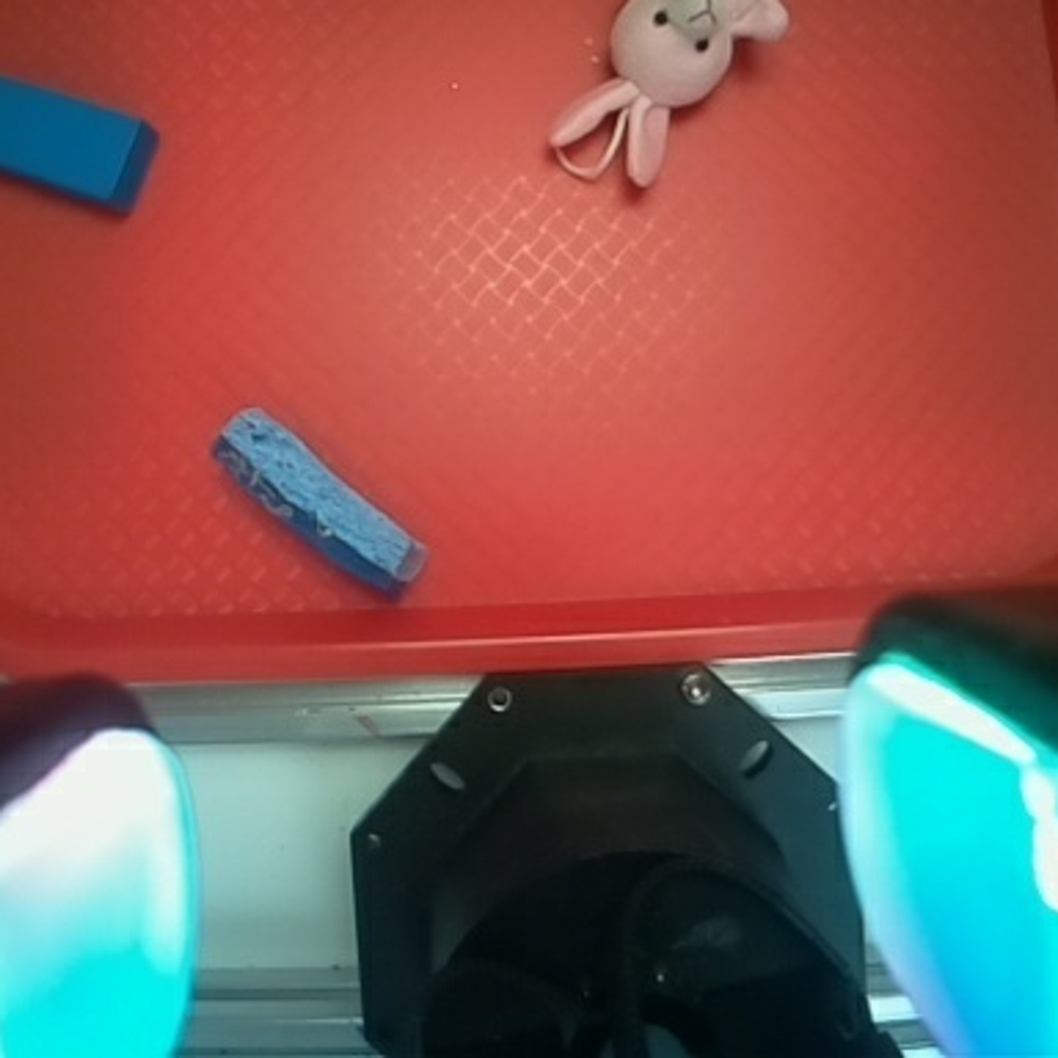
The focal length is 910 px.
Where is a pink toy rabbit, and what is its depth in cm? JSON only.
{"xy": [684, 17], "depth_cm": 26.6}
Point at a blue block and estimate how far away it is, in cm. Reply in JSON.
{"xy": [56, 139], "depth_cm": 28.0}
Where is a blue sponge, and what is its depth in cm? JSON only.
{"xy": [318, 500], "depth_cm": 26.2}
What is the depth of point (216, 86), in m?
0.299
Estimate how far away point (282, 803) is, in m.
0.282
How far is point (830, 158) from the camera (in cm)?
30.2
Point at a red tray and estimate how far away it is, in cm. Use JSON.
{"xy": [516, 632], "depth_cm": 27.6}
